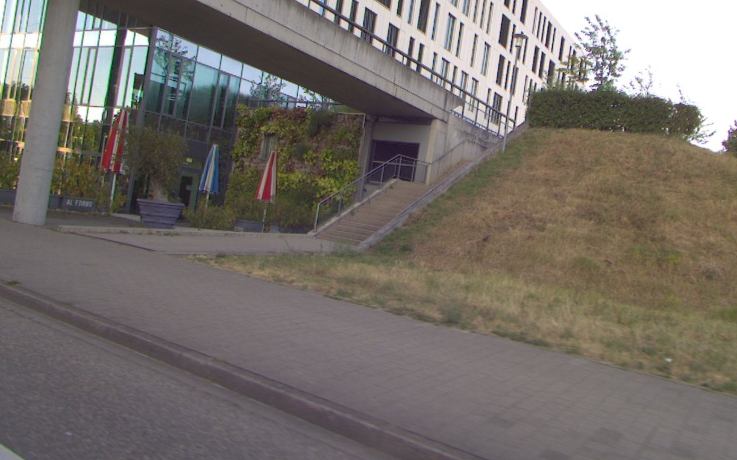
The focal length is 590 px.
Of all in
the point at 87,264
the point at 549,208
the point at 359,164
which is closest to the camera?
the point at 87,264

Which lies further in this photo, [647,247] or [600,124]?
[600,124]

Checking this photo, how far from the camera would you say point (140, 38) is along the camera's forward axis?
27118 mm

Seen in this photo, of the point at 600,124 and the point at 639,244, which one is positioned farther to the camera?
the point at 600,124

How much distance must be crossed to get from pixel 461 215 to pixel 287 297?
9.77 metres

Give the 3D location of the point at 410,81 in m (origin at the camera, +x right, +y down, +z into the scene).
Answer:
(1.57, -5.33, 22.02)

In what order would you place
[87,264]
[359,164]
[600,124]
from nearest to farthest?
[87,264] → [600,124] → [359,164]

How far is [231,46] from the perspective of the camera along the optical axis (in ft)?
59.7

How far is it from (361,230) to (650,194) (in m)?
8.95

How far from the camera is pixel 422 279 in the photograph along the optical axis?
10.9 meters

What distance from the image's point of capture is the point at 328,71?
62.8 feet

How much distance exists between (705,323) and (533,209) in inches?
285

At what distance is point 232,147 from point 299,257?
61.2 ft

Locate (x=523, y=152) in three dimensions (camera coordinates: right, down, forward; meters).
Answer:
(5.62, -2.73, 21.01)

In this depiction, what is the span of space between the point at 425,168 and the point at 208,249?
13065 millimetres

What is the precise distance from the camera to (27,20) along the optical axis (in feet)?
108

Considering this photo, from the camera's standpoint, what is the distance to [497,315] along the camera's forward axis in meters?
8.28

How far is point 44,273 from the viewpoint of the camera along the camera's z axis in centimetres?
777

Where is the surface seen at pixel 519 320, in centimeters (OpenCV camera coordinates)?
(208, 120, 803)

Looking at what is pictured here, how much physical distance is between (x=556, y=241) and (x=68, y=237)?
11.0 metres

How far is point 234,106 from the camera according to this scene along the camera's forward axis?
3059cm

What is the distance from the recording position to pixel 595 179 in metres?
18.3

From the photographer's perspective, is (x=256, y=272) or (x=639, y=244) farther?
(x=639, y=244)
